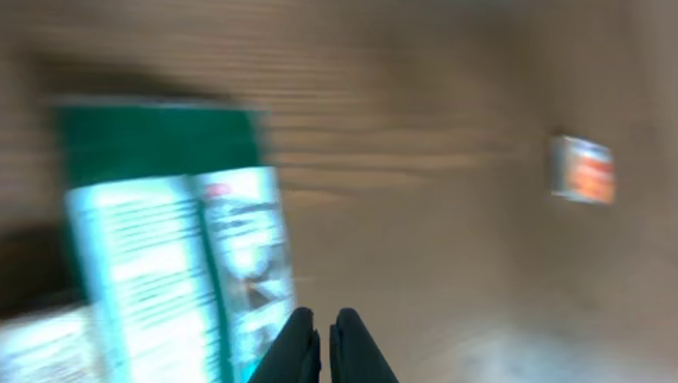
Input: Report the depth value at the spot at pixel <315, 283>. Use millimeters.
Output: Roughly 352 mm
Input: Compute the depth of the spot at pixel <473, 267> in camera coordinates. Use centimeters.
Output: Roughly 46.9 cm
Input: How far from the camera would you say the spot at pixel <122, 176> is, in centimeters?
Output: Roughly 20.6 cm
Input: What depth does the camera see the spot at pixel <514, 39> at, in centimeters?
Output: Roughly 56.4 cm
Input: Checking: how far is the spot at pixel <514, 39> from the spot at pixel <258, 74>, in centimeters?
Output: Roughly 37.2 cm
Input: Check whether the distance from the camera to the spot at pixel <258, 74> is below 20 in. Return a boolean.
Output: True
